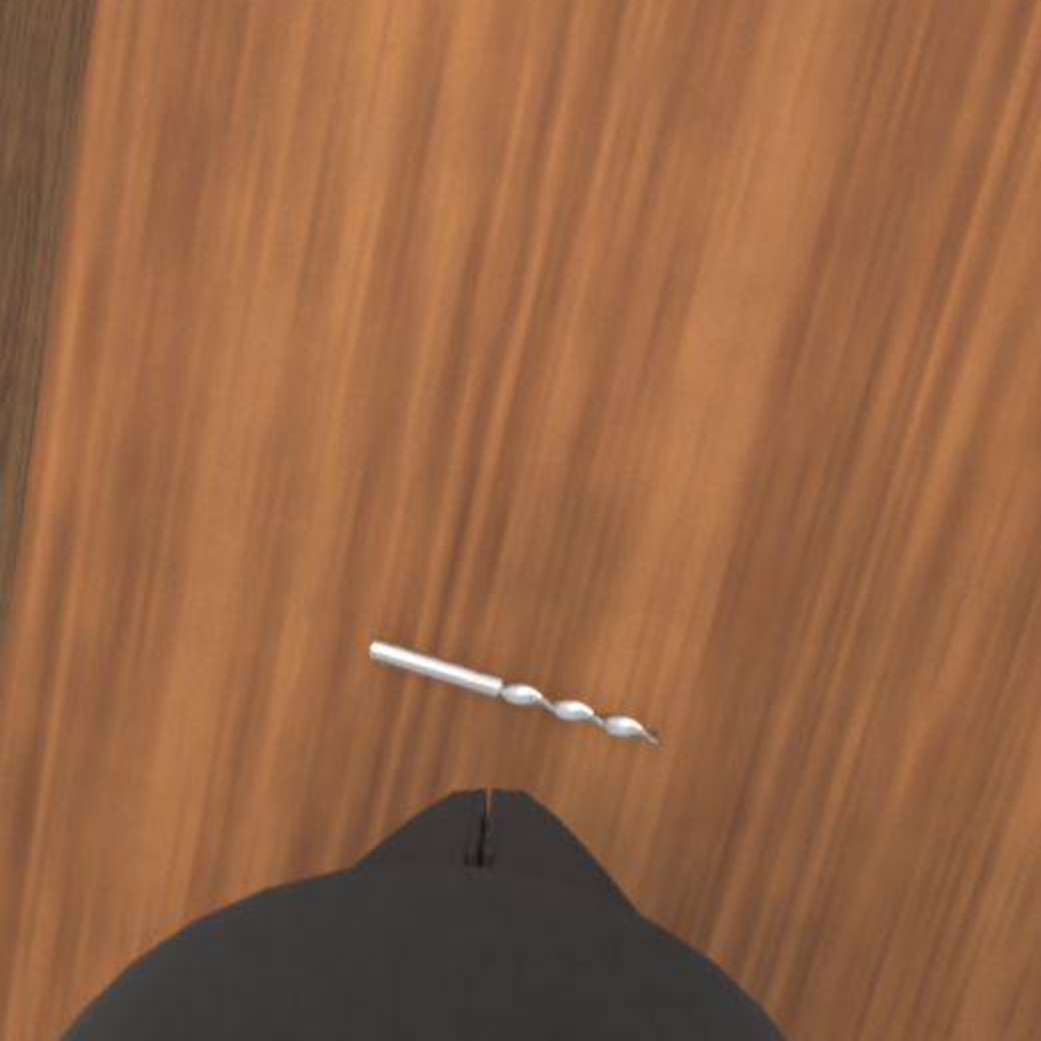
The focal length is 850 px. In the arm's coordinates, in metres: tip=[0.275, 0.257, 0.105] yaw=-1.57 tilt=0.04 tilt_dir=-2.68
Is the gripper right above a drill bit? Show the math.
Drill bit: at (500, 688)
Where the gripper would land: (499, 720)
Error right in the picture ≈ 0.001 m
Error up in the picture ≈ 0.010 m
Picture right, in the arm's axes = (cos(yaw), sin(yaw)) = (cos(-1.57), sin(-1.57)) = (0.001, -1.000)
Picture up, in the arm's axes = (-sin(yaw), cos(yaw)) = (1.000, 0.001)
Move = error right × picture right + error up × picture up = 0.001 × (0.001, -1.000) + 0.010 × (1.000, 0.001) = (0.010, -0.001) m
Target = tip + move = (0.275, 0.257) + (0.010, -0.001) = (0.285, 0.256) m
Length of the move = √(0.010² + (-0.001)²) = 0.010 m
Lined up (within 0.02 m)? 0.010 < 0.02, so yes
